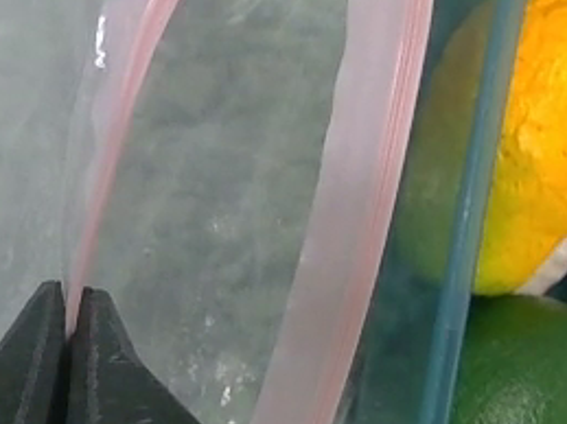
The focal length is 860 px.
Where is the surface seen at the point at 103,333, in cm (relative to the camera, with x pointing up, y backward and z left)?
(-1.7, -11.6, 2.5)

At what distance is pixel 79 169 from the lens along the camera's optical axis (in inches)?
10.71

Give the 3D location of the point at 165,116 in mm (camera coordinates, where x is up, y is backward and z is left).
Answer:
(32, -287, 40)

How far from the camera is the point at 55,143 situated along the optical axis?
0.268 m

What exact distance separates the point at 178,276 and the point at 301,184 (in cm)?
5.6

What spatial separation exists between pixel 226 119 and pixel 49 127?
6.3cm

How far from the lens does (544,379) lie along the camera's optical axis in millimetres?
289

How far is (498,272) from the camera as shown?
0.297 m

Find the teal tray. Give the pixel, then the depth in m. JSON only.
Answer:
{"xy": [480, 156], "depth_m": 0.253}

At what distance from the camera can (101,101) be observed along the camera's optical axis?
0.899ft

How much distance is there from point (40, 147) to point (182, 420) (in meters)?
0.195

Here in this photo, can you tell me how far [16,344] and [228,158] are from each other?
0.636 ft

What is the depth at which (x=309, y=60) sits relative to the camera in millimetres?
312

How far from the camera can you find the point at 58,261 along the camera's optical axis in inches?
10.66

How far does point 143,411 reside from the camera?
9.0 centimetres
